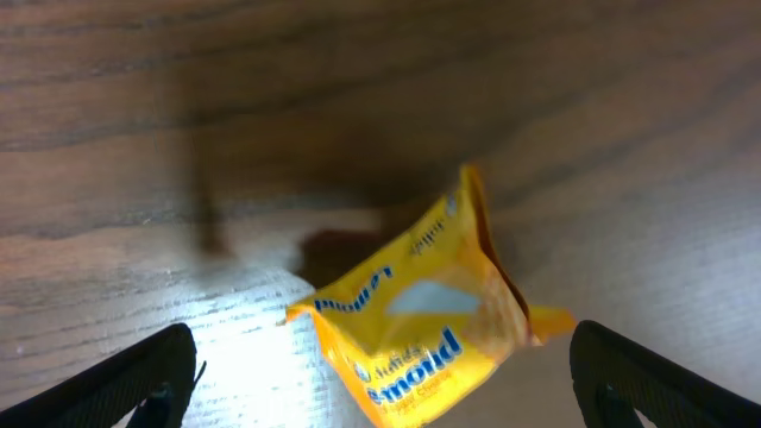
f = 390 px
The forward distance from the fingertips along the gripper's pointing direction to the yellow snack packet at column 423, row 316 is 1.0 cm.
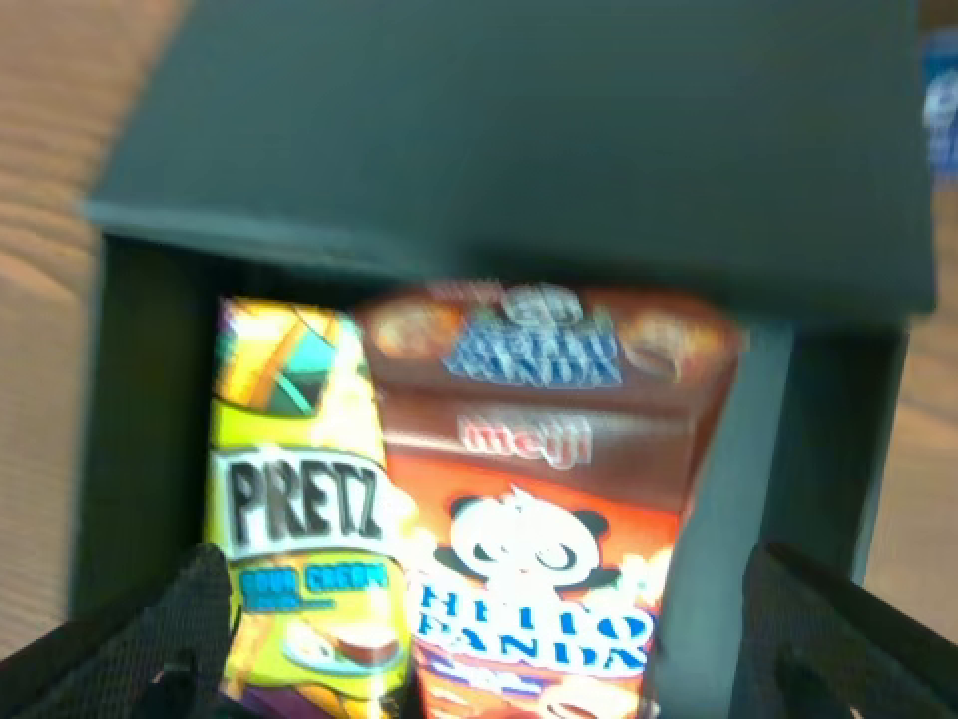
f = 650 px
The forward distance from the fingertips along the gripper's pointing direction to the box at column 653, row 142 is 8.9 cm.
